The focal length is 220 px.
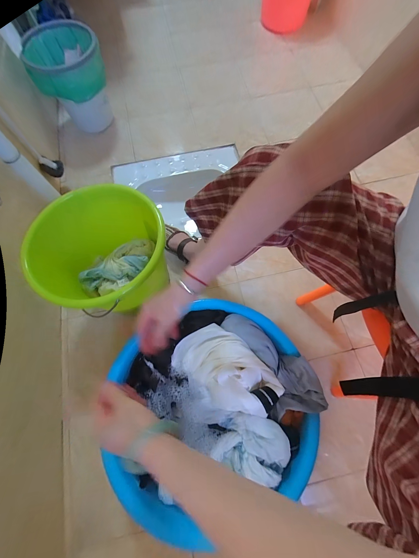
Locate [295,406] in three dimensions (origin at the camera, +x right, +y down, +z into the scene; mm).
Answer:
(194, 285, 500)

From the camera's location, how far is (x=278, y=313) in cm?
75.5

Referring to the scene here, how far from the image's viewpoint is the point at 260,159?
0.35 m

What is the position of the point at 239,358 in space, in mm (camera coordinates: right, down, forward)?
(71, 185, 521)

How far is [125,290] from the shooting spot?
1.565 ft

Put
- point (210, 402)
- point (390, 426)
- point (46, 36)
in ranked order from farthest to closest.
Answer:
point (46, 36)
point (210, 402)
point (390, 426)

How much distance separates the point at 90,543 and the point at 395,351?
85.2 cm

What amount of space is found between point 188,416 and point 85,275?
1.517 feet

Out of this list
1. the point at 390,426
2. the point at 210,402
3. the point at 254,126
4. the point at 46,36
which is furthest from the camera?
the point at 254,126

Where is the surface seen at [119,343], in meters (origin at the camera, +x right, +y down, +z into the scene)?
(-0.310, 0.223, 0.768)

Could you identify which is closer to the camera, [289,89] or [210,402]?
[210,402]

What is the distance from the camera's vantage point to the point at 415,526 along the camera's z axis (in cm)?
28.0

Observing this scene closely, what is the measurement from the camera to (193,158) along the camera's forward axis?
96.6 cm

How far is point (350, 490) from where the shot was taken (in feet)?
1.93

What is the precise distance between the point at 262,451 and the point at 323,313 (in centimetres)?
46.2

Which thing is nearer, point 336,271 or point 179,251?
point 336,271

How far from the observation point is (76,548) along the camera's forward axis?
1.831 ft

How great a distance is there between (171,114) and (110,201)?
0.73 meters

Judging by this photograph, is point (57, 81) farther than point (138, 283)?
Yes

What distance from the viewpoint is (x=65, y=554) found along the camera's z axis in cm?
55.0

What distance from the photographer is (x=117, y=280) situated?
2.126 ft

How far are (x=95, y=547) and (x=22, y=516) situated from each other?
19.7 centimetres

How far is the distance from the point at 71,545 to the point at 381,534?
708 millimetres
